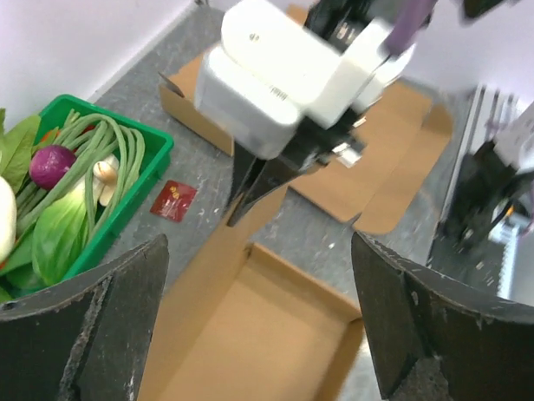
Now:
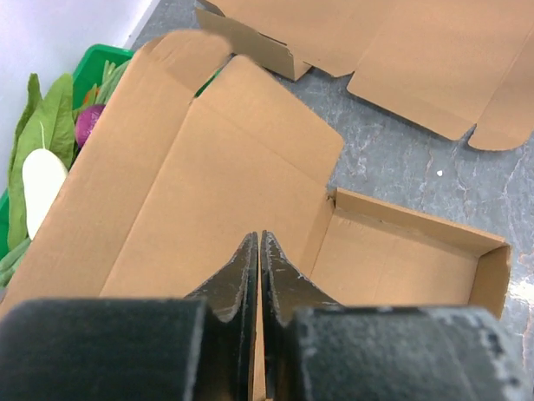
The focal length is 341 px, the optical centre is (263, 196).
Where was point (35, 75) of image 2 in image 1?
[3, 110]
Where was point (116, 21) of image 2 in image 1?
[88, 77]
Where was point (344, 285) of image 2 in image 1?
[245, 329]
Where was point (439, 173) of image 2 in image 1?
[331, 246]
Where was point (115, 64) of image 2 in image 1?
[80, 114]
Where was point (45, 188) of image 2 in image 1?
out of view
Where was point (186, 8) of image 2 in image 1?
[152, 80]
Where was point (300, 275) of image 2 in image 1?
on the gripper
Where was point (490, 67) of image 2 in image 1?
[375, 172]
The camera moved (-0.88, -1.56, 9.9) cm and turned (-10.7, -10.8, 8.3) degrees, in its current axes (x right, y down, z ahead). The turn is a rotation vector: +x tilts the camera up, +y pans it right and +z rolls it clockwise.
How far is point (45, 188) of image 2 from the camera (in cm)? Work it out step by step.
In image 1: out of view, so can't triangulate
Depth ≈ 41.6 cm
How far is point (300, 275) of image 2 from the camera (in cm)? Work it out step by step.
In image 1: it moves with the camera, so can't triangulate
Depth ≈ 9.7 cm
